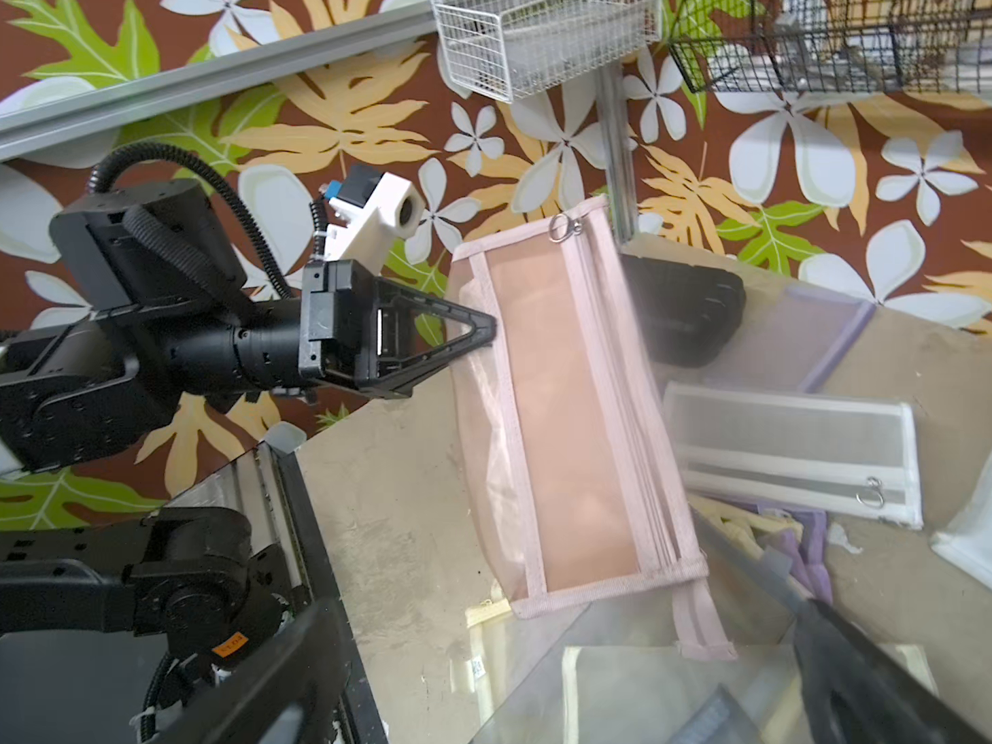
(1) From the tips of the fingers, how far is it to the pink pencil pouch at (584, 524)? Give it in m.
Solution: 0.163 meters
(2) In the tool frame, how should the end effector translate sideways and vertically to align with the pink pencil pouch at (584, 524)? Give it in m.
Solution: right 0.009 meters, then down 0.099 meters
